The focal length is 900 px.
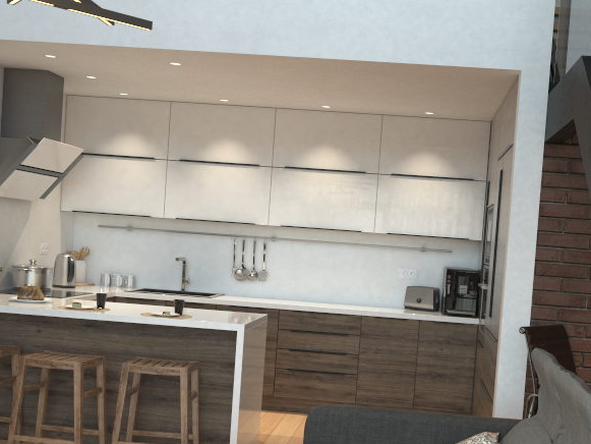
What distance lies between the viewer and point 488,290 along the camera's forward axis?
611 centimetres

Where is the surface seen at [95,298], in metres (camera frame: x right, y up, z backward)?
(-1.47, -0.57, -6.76)

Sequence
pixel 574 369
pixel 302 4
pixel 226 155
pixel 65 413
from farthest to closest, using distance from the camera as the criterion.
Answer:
pixel 226 155 > pixel 65 413 > pixel 302 4 > pixel 574 369

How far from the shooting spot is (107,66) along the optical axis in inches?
240

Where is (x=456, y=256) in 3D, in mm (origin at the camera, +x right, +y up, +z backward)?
(1337, -282, -7434)

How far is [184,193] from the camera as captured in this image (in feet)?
24.4

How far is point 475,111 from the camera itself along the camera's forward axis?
6.68 metres

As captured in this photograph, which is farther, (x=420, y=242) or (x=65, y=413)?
(x=420, y=242)

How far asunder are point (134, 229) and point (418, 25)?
3535mm

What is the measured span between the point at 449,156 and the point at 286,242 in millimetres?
1551

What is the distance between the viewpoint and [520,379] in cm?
500

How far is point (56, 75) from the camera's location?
6.58m

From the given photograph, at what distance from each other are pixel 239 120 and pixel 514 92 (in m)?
2.66

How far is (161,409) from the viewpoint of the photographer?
5.51 m

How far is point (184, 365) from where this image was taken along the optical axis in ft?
17.2

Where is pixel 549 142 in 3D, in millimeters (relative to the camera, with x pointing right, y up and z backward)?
(1420, 447, -4990)

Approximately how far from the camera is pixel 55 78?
6569 mm

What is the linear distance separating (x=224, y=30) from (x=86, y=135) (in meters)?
2.64

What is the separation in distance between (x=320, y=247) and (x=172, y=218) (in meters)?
1.24

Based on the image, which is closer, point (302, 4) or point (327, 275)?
point (302, 4)

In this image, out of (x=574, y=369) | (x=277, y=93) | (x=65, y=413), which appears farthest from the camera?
(x=277, y=93)

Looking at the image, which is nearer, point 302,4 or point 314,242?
point 302,4

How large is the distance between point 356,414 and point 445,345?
315 cm
